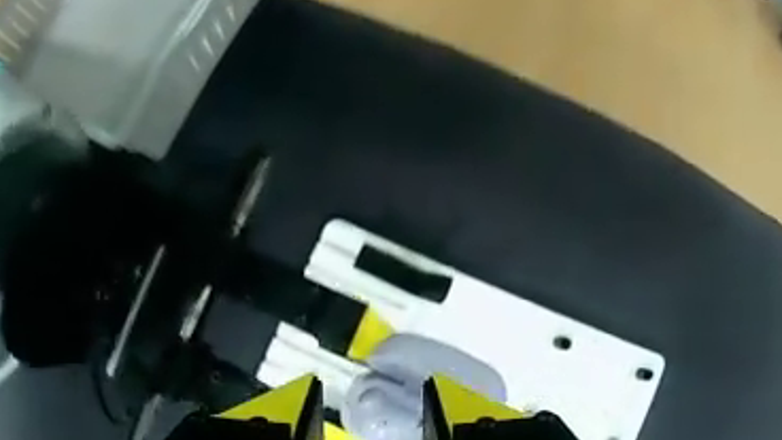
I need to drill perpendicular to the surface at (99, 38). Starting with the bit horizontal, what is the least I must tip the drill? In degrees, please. 88
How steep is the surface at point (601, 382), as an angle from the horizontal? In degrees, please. 0
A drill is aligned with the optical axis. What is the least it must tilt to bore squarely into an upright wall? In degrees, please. 77
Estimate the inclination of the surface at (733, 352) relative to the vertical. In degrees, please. 90
